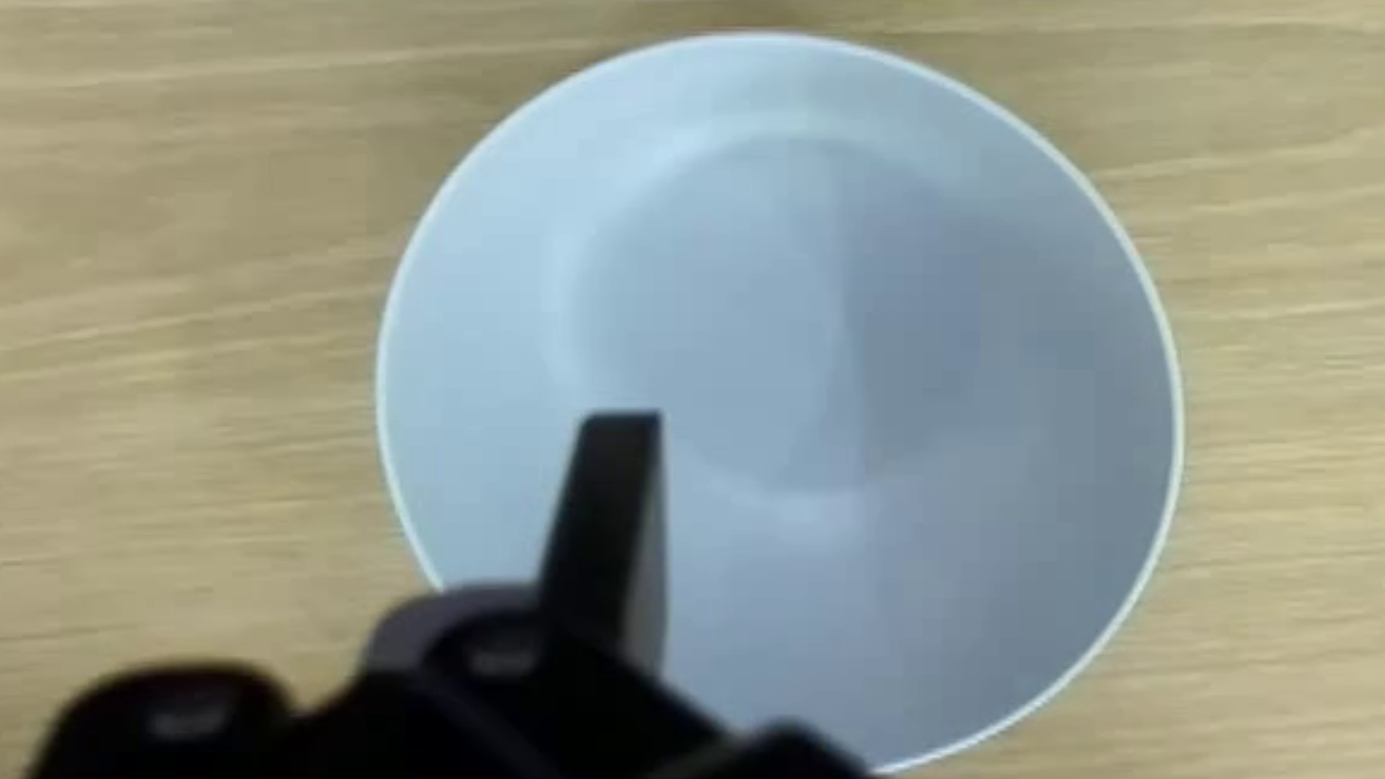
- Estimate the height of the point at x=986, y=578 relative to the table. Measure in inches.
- Its height is 2.0 inches.
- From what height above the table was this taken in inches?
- It's 15.9 inches up.
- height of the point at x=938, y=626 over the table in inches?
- It's 2.2 inches up.
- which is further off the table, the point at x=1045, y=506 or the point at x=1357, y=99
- The point at x=1045, y=506 is higher.
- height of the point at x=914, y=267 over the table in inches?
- Its height is 0.7 inches.
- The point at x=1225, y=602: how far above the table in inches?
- It's 0.0 inches up.
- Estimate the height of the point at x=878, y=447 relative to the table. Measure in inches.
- Its height is 0.7 inches.
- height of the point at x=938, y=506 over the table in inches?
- Its height is 1.2 inches.
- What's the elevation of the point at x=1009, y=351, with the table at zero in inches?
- Its height is 1.0 inches.
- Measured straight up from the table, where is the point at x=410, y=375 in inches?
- Its height is 2.7 inches.
